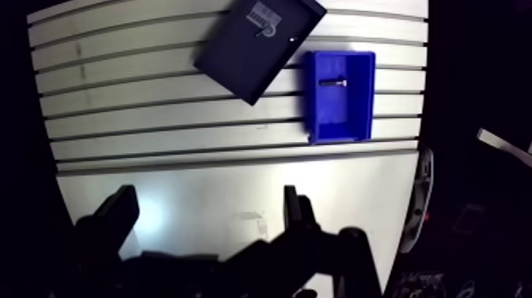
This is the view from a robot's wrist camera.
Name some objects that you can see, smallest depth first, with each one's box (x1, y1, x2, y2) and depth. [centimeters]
- black tray: [195, 0, 326, 105], 48.9 cm
- metal bolt: [319, 78, 347, 87], 52.7 cm
- blue plastic bin: [305, 51, 375, 143], 55.7 cm

